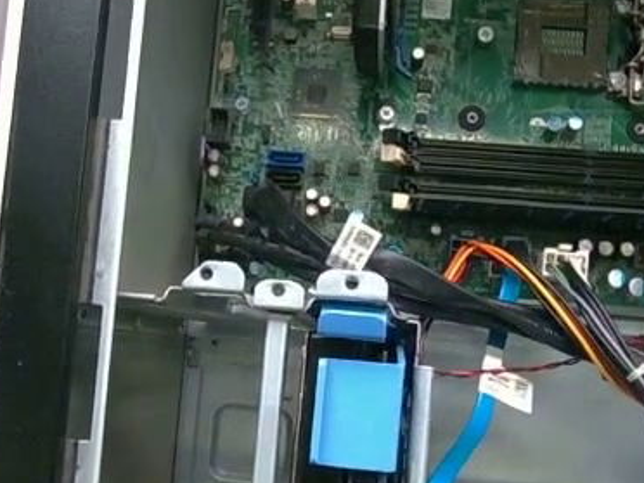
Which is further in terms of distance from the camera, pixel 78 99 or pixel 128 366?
pixel 128 366

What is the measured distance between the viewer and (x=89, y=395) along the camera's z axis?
0.520ft

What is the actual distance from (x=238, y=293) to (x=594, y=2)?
24.2 centimetres

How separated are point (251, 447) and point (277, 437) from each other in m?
0.155

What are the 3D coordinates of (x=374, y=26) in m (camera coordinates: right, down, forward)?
(0.019, -0.077, 0.259)

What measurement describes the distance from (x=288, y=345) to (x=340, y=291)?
0.79 inches

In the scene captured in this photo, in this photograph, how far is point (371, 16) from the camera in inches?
10.18

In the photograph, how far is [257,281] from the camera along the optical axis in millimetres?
312

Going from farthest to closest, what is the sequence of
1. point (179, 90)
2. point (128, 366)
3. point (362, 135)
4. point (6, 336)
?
point (362, 135) > point (179, 90) > point (128, 366) > point (6, 336)

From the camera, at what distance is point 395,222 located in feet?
1.015

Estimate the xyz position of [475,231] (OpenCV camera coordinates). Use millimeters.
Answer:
(66, -4, 299)

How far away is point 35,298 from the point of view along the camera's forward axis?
156 mm

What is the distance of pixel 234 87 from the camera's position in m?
0.327

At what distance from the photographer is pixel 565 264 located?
0.277 m

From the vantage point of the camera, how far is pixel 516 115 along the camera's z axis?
1.040ft

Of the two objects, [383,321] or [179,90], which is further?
[179,90]

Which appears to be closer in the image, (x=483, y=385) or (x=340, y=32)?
(x=483, y=385)

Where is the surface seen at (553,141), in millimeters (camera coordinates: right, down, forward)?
(104, -45, 314)

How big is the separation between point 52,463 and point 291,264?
0.402 ft

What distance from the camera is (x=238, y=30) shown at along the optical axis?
0.331 m

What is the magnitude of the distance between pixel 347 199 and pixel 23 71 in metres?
0.172

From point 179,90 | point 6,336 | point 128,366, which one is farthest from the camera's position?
point 179,90

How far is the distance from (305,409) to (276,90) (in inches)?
7.60
